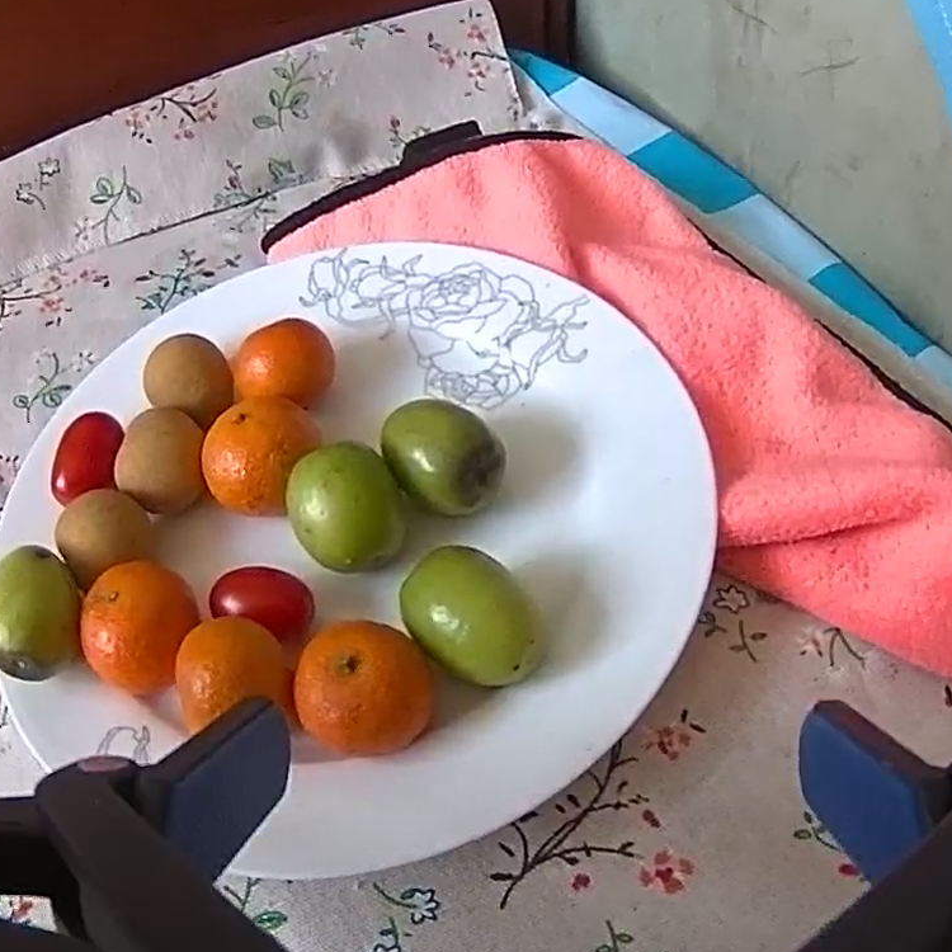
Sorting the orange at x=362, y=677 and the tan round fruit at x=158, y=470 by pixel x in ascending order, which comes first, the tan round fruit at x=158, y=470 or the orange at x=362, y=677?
the tan round fruit
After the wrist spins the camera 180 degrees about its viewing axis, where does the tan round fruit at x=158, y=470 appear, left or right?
right
